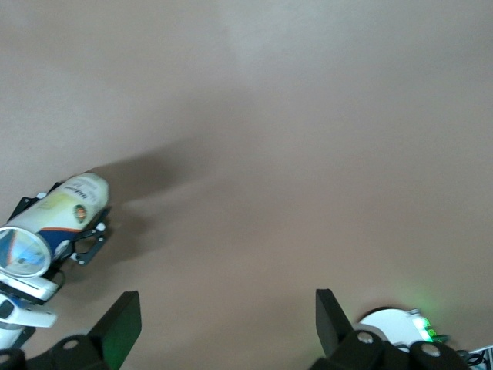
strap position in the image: no strap visible
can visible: yes
